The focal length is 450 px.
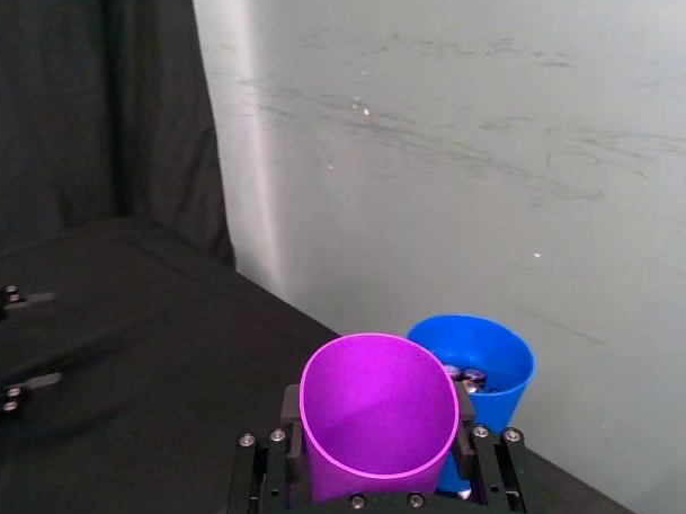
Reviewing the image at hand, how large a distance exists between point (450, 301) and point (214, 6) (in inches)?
29.81

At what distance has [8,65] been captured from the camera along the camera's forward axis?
620 mm

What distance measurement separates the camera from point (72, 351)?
1.564ft

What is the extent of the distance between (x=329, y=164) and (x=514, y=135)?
1.194 feet

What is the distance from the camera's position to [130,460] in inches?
14.28

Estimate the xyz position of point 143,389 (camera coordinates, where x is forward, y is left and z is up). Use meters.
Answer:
(0.432, 0.195, -0.130)

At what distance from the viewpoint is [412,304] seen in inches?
31.51

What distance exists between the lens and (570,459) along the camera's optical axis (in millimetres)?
671

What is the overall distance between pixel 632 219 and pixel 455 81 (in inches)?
10.91

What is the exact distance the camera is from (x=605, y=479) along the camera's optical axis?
63.8cm

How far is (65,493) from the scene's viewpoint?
1.103 feet

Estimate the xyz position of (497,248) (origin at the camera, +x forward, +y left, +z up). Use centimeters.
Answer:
(63.3, -22.0, 1.2)

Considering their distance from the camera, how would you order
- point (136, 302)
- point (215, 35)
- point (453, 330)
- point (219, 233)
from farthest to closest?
point (215, 35)
point (219, 233)
point (136, 302)
point (453, 330)

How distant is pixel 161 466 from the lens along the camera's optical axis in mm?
359

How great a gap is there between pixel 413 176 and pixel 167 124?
0.461 metres

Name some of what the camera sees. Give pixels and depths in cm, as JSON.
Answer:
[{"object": "blue cup", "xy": [492, 363], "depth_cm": 24.3}, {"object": "purple cup", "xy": [377, 408], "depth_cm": 17.4}]

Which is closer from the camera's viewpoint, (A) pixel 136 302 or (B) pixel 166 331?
(B) pixel 166 331

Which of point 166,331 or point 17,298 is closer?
point 17,298
